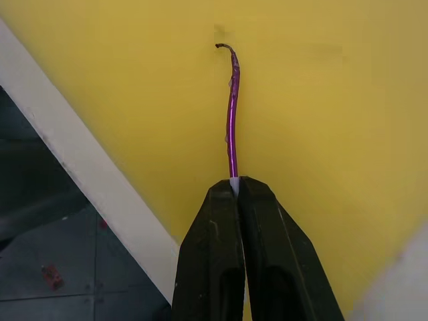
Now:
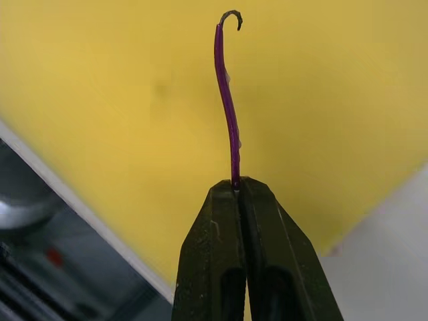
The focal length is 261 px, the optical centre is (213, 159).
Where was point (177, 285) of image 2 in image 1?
on the gripper
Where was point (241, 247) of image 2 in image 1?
on the gripper
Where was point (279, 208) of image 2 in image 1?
on the gripper
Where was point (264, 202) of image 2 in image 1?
on the gripper
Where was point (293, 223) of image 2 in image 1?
on the gripper
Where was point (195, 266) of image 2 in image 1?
on the gripper
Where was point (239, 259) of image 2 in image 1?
on the gripper
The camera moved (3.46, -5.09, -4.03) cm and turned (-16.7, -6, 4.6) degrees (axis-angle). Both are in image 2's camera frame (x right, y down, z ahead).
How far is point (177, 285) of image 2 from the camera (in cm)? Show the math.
In image 1: it moves with the camera, so can't triangulate
Depth by eye ≈ 5.7 cm
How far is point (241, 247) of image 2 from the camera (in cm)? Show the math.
In image 1: it moves with the camera, so can't triangulate
Depth by eye ≈ 6.2 cm
